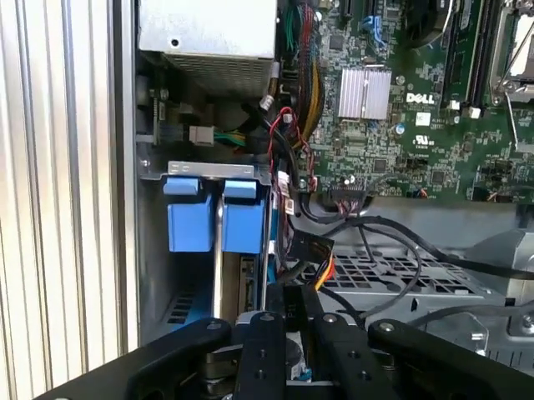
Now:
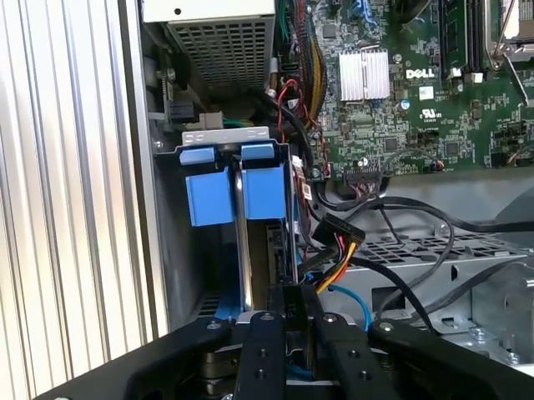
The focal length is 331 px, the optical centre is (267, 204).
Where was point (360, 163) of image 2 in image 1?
[346, 181]
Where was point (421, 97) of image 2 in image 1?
[417, 123]
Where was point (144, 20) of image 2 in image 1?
[140, 47]
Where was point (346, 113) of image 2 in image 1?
[341, 129]
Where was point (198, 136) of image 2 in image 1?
[184, 167]
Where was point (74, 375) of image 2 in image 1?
[50, 341]
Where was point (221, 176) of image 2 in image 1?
[203, 206]
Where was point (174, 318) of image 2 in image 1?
[146, 325]
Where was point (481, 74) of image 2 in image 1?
[478, 110]
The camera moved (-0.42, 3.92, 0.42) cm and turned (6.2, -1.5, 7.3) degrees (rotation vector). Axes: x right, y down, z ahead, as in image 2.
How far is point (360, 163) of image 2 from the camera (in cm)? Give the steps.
Match in image 1: (346, 181)
Lens distortion: small
Corrected for the turn = (346, 181) rotated by (-6.2, 1.5, -7.3) degrees = (354, 206)
Disparity in y = 206 - 163 = 43 px
Pixels from centre = 206 - 204 = 2 px
Depth = (focal length · move down - pixels from centre · move ahead) / disparity = (331 · 3.92 - 2 · 0.42) / 43 = (1297.52 - 0.84) / 43 = 1296.68 / 43 = 30.2 cm
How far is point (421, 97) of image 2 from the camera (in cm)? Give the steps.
Match in image 1: (417, 123)
Lens distortion: small
Corrected for the turn = (417, 123) rotated by (-6.2, 1.5, -7.3) degrees = (415, 141)
Disparity in y = 141 - 97 = 44 px
Pixels from centre = 141 - 204 = -63 px
Depth = (focal length · move down - pixels from centre · move ahead) / disparity = (331 · 3.92 - (-63) · 0.42) / 44 = (1297.52 - (-26.46)) / 44 = 1323.98 / 44 = 30.1 cm
